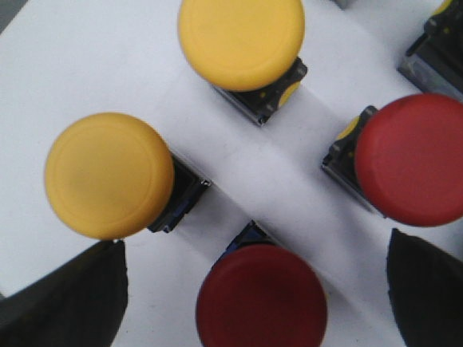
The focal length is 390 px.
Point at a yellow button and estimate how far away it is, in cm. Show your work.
Position in the image: (108, 175)
Edges: (45, 176), (173, 176)
Apparent span = 173 − 45 = 128 px
Physical span ≈ 3.8 cm
Depth = focal length × physical span / apparent span = 390 × 3.8 / 128 = 11.6 cm
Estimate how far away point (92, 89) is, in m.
0.19
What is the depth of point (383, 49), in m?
0.19
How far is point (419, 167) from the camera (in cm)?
11.2
